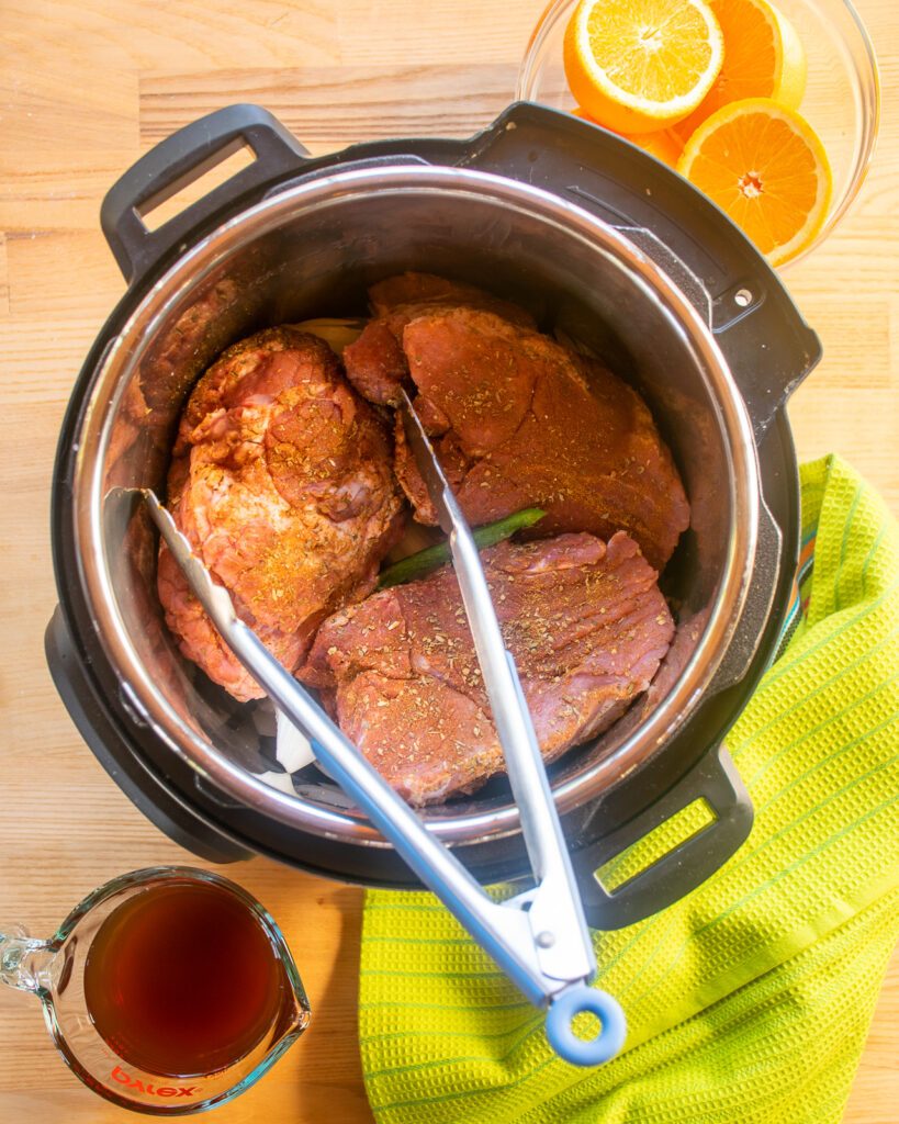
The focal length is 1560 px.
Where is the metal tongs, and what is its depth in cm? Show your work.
Pixel: (520, 920)
Edges: (149, 493), (610, 1055)
Apparent span = √((610 - 149)² + (1055 - 493)²) = 727 px
Actual span ≈ 24.1 cm
Distance = focal length · actual span / apparent span = 1560 · 24.1 / 727 = 51.7 cm
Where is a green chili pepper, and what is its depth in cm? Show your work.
Pixel: (442, 550)
Edges: (378, 581), (544, 512)
Apparent span = √((544 - 378)² + (581 - 512)²) = 180 px
Actual span ≈ 7.5 cm
Distance = focal length · actual span / apparent span = 1560 · 7.5 / 180 = 65.0 cm
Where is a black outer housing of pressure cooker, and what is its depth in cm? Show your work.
Pixel: (731, 327)
Edges: (417, 884), (513, 108)
Apparent span = √((513 - 417)² + (884 - 108)²) = 782 px
Actual span ≈ 28.3 cm
Distance = focal length · actual span / apparent span = 1560 · 28.3 / 782 = 56.5 cm
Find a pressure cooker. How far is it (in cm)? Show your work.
Pixel: (585, 293)
Edges: (400, 142), (479, 878)
Apparent span = √((479 - 400)² + (878 - 142)²) = 740 px
Actual span ≈ 26.9 cm
Distance = focal length · actual span / apparent span = 1560 · 26.9 / 740 = 56.7 cm
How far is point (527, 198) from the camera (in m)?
0.545
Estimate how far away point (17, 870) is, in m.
0.705
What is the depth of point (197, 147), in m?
0.540
